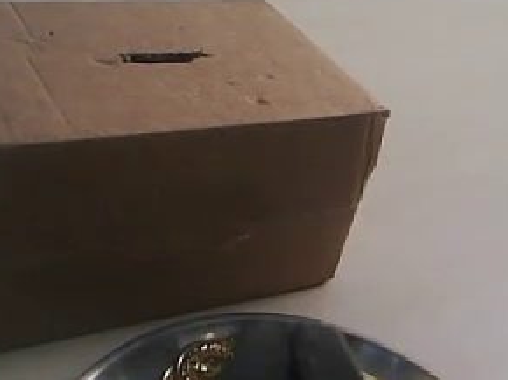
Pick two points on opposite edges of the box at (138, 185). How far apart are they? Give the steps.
Real span ≈ 16.5 cm
Opposite edges: (138, 2), (138, 319)
Apparent span = 319 - 2 = 317 px
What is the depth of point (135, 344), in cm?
36.8
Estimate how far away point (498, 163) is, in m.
0.622
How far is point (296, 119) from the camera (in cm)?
38.1
